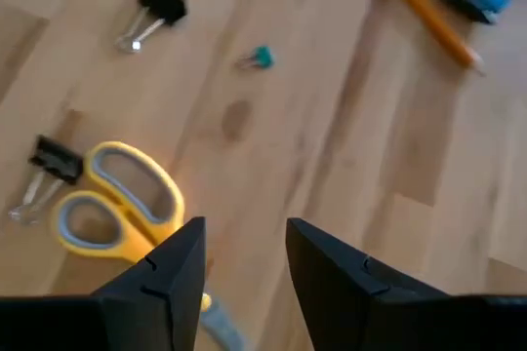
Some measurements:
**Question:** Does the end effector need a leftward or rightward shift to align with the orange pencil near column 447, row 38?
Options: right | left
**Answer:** right

